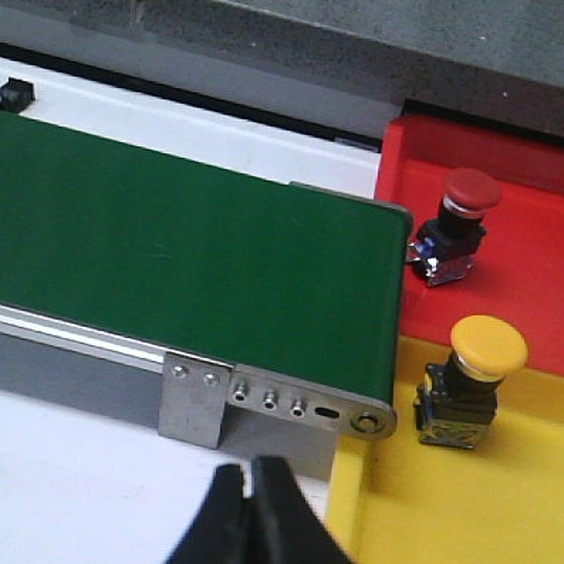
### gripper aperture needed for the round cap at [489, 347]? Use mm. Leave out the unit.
37

